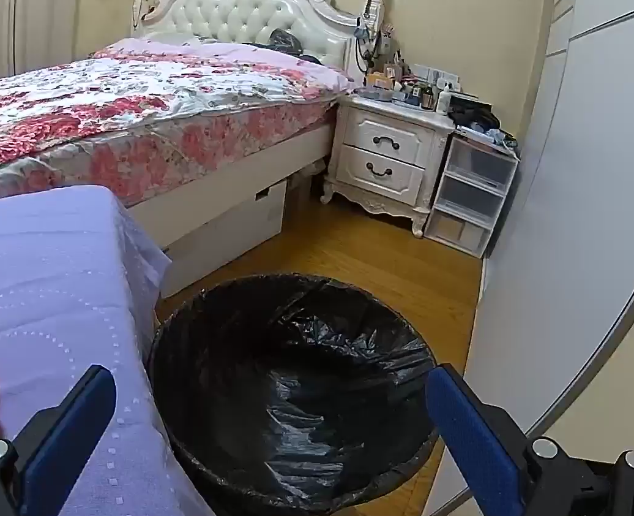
Q1. Compare the depth of the surface at (268, 138) and the surface at (177, 246). Which is farther?
A1. the surface at (268, 138)

Q2. Which is closer: the surface at (216, 325), the surface at (68, 38)?
A2. the surface at (216, 325)

Q3. Let me know how far beyond the surface at (382, 384) the surface at (96, 68) sits along the viewing direction.
A3. 1.052 metres

Q4. How far is the surface at (238, 287) from where the picture was taken?
A4. 0.412 metres

Q5. what's the real distance the surface at (68, 38) to the surface at (382, 384)
A5. 3.384 metres

